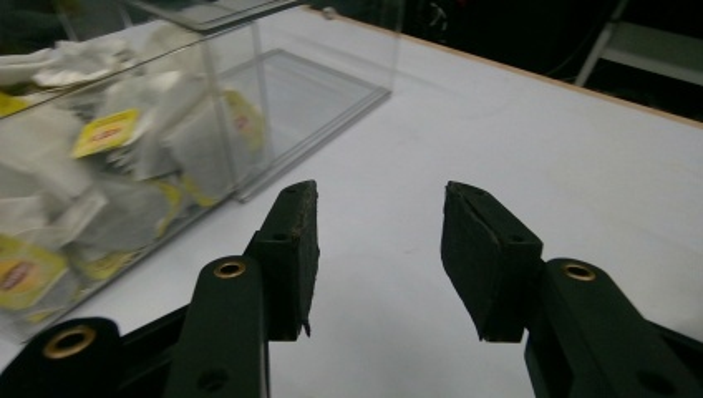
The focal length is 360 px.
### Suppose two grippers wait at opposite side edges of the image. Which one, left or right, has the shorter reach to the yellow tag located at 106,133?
Left

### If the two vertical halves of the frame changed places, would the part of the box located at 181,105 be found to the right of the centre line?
Yes

